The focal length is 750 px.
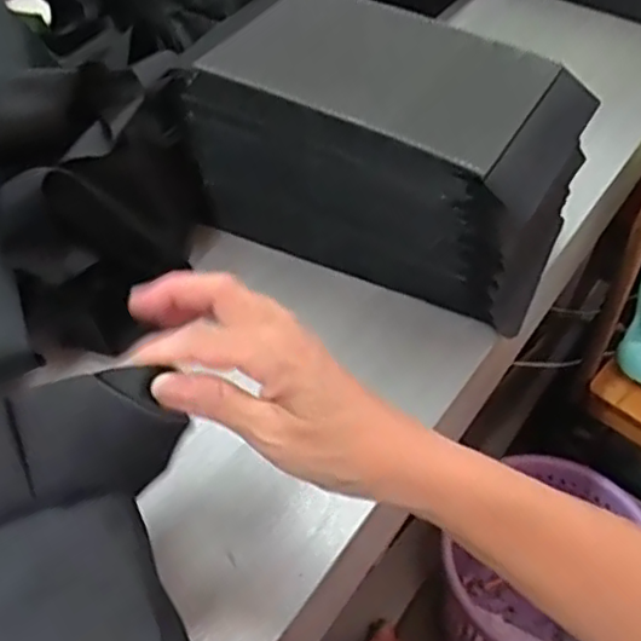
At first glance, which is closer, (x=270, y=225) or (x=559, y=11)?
(x=270, y=225)

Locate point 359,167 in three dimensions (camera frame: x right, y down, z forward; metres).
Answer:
(0.026, -0.102, 0.507)

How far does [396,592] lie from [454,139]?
60.7 cm

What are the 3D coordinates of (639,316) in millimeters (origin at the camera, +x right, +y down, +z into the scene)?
(380, -5, 903)

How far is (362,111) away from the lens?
1.906 ft

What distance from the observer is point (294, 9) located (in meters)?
0.562

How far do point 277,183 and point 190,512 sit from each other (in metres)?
0.245

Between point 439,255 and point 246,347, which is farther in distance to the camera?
point 439,255

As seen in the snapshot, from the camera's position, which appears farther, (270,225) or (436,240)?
(270,225)

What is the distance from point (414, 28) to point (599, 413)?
0.578 m

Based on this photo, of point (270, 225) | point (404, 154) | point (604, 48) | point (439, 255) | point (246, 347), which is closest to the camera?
point (246, 347)

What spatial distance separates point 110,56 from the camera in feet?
2.303

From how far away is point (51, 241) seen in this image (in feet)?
1.553

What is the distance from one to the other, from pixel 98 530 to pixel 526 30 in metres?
0.830

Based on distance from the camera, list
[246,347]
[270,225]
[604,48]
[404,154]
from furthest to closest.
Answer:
[604,48], [270,225], [404,154], [246,347]

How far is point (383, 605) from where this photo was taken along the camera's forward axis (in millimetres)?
926

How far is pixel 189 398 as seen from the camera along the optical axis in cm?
35.6

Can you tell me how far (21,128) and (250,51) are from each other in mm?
196

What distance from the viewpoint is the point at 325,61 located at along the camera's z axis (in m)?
0.573

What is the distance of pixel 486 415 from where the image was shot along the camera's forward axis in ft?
3.310

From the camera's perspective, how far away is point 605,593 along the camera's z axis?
353 mm

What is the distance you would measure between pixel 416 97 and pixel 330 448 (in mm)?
315

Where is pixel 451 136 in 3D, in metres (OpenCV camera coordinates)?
(0.097, -0.136, 0.560)
